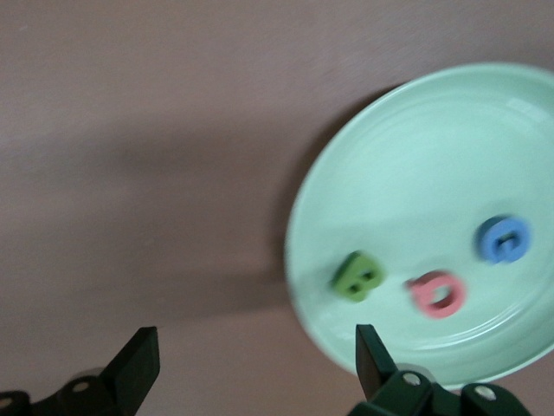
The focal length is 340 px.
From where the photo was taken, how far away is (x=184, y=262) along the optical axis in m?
0.215

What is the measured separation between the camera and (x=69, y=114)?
188 millimetres

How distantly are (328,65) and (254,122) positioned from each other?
0.169 feet

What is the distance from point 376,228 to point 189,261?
0.121 meters

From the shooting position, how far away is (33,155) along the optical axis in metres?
0.194

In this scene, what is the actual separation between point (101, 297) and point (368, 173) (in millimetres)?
190

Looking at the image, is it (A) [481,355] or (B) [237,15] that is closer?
(B) [237,15]

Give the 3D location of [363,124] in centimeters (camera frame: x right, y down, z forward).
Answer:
(4.4, -4.4, 17.5)

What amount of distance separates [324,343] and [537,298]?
148 millimetres

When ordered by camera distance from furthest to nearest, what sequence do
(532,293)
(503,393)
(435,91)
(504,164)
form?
(532,293), (504,164), (435,91), (503,393)

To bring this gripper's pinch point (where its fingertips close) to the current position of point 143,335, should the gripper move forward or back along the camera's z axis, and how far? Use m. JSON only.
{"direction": "back", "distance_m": 0.027}

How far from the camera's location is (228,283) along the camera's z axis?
0.723 ft

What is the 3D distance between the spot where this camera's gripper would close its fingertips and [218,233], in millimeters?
70

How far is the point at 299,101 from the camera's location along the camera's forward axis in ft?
0.623

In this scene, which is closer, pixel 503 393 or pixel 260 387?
pixel 503 393

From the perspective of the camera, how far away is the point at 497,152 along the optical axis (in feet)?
0.649

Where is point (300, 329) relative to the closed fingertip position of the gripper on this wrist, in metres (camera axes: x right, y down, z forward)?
(0.026, 0.024, 0.068)

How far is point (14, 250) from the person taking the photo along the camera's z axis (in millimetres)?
210

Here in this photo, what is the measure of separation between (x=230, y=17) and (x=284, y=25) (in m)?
0.029

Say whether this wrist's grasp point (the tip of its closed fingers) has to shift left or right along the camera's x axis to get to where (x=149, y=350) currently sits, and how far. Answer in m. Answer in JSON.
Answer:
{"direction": "left", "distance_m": 0.043}

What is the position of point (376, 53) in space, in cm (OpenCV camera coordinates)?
(5.4, -8.6, 18.4)

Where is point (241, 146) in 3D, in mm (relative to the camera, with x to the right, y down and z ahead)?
(-22, -36, 196)

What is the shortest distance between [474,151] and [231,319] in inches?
7.37

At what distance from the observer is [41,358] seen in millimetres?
233

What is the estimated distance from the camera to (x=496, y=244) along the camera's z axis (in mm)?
209

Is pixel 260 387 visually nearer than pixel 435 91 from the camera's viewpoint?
No

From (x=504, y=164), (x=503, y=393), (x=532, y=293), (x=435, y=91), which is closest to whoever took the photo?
(x=503, y=393)
